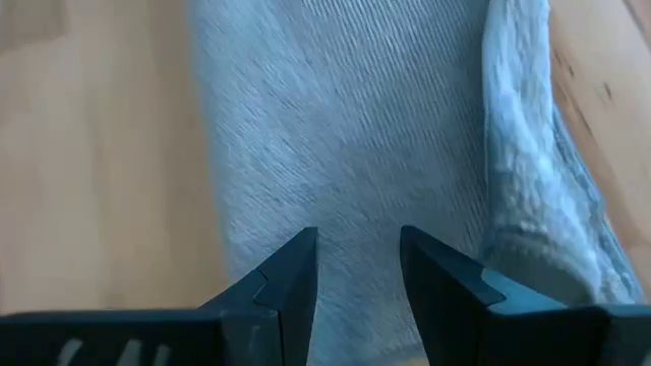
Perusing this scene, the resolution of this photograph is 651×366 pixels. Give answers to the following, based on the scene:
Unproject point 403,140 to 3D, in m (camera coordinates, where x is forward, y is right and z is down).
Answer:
(0.126, 0.029, -0.017)

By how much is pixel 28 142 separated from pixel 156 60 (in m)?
0.061

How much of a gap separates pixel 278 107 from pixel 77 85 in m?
0.086

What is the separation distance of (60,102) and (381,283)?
0.488 ft

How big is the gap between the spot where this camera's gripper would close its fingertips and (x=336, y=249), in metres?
0.014

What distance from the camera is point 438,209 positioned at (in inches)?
4.73

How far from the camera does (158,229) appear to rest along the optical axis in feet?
0.405

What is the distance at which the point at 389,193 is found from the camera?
123 mm

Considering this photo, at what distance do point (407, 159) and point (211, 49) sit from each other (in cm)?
9.3

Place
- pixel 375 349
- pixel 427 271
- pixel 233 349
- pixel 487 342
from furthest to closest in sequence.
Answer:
pixel 375 349 → pixel 427 271 → pixel 487 342 → pixel 233 349

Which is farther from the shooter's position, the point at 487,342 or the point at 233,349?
the point at 487,342

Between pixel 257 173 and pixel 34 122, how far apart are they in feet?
0.318

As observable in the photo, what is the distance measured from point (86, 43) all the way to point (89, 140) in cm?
4.5

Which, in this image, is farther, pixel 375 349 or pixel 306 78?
pixel 306 78

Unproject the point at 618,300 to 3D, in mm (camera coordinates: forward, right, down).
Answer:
(110, 97, 39)

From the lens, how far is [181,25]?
141 millimetres

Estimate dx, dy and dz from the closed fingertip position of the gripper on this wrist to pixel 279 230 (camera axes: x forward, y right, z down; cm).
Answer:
(1.3, -2.9, -0.2)

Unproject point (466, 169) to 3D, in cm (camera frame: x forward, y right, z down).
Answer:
(12.2, 5.1, -0.6)

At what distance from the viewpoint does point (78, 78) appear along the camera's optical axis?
0.453 feet

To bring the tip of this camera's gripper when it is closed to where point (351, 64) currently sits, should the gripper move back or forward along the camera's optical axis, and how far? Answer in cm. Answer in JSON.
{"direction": "forward", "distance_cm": 2.5}

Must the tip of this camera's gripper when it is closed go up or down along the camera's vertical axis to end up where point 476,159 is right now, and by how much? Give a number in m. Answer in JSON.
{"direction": "up", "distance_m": 0.028}

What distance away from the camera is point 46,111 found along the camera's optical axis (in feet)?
0.444

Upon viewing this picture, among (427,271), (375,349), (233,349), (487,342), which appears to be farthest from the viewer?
(375,349)

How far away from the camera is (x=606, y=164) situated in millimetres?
123

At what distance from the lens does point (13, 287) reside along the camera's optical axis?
0.397 feet

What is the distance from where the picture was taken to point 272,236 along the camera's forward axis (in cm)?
12.1
